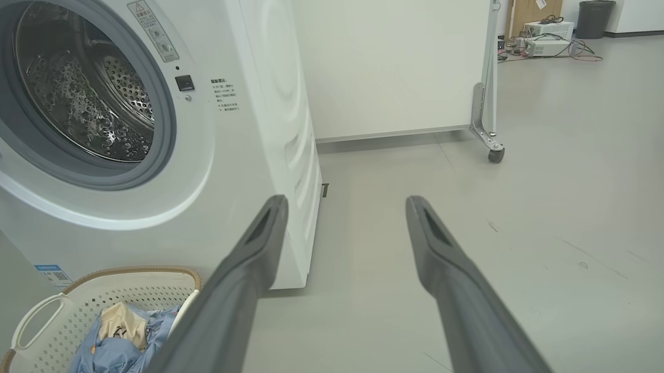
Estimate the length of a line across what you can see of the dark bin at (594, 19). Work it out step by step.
Physical span ~ 21.2 cm
Opposite edges: (578, 17), (608, 21)
Span in pixels = sqrt((608 - 578)**2 + (21 - 17)**2) = 30 px
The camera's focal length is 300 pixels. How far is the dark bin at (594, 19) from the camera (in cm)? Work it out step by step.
Distance = focal length * physical span / span in pixels = 300 * 21.2 / 30 = 212.0 cm
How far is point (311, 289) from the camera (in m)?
0.62
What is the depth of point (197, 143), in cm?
44.9
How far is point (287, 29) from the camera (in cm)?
63.5
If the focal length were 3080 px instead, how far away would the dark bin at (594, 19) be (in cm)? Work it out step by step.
Distance = focal length * physical span / span in pixels = 3080 * 21.2 / 30 = 2176.5 cm
